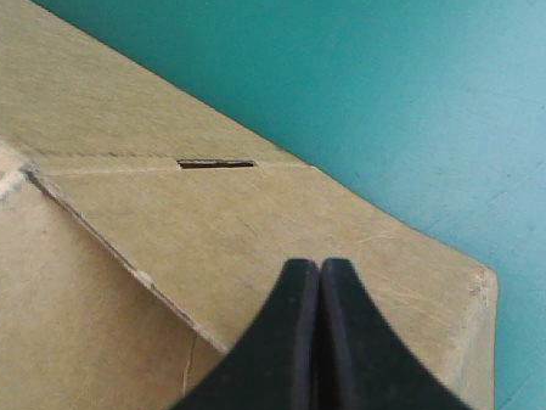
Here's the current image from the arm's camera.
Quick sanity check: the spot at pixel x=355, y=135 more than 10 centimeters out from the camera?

yes

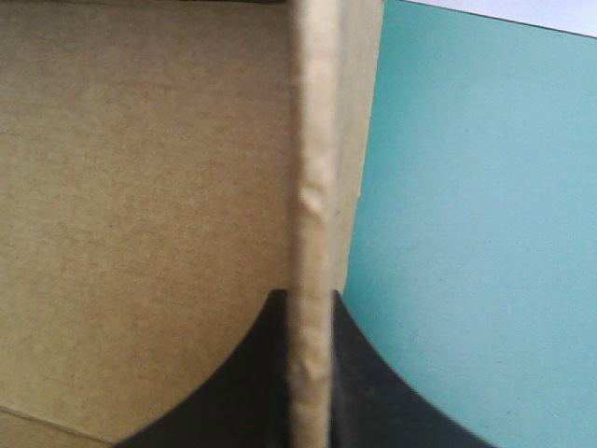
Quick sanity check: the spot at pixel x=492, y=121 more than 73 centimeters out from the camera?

no

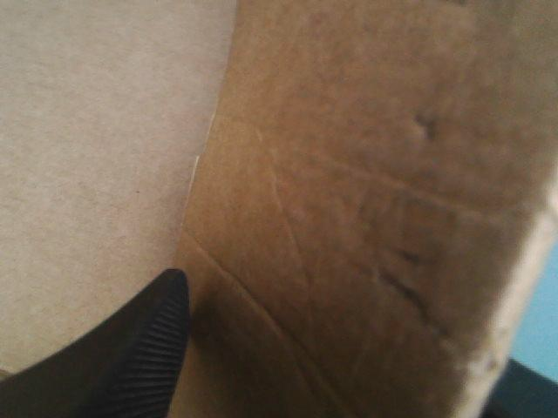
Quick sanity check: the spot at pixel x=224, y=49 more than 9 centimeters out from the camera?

yes

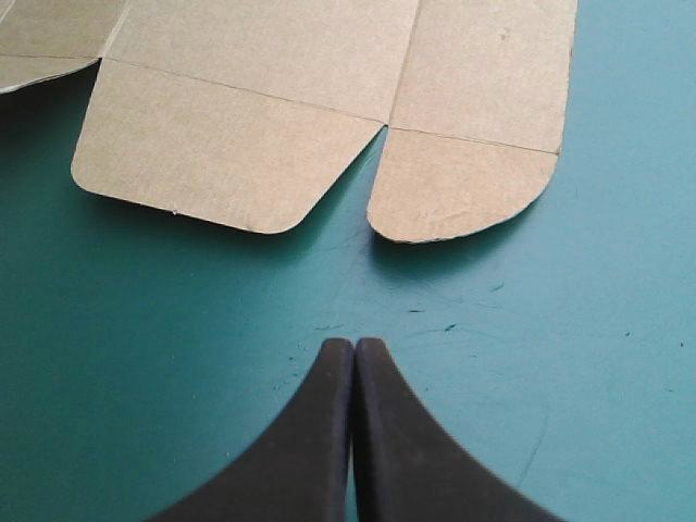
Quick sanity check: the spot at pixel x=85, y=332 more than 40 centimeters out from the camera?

no

